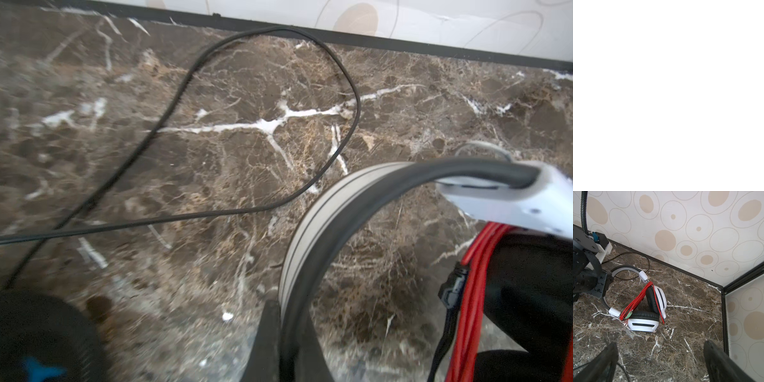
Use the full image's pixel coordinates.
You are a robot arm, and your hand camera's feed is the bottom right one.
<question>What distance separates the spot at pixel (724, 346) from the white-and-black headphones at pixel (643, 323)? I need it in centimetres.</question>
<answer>39.8 cm.</answer>
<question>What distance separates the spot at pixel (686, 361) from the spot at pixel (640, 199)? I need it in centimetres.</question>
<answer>58.6 cm.</answer>
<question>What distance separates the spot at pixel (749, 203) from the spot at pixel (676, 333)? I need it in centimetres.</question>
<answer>47.2 cm.</answer>
